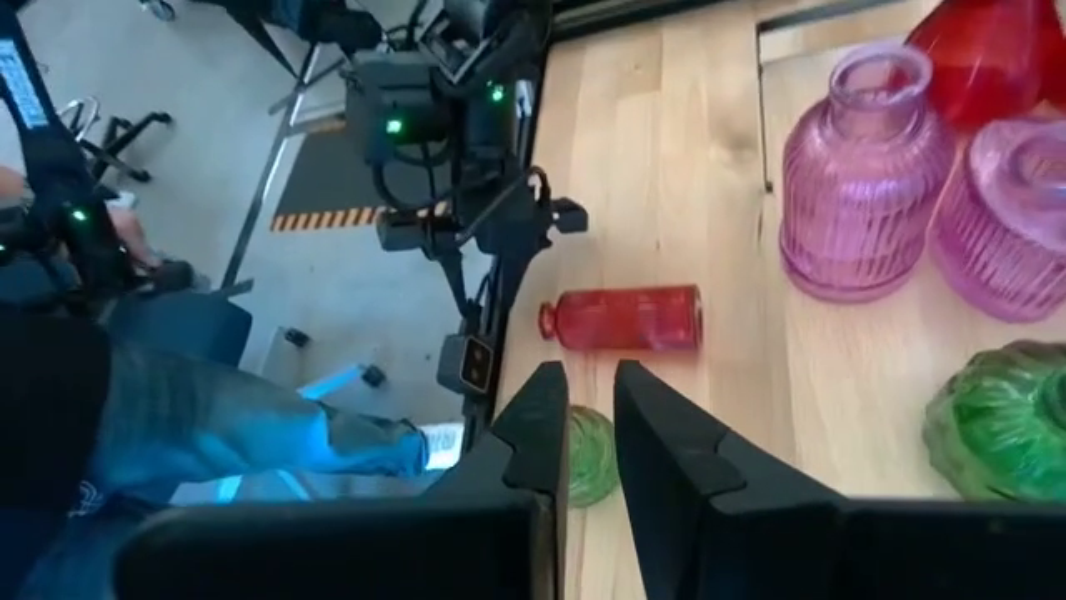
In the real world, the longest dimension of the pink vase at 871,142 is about 120 millimetres.
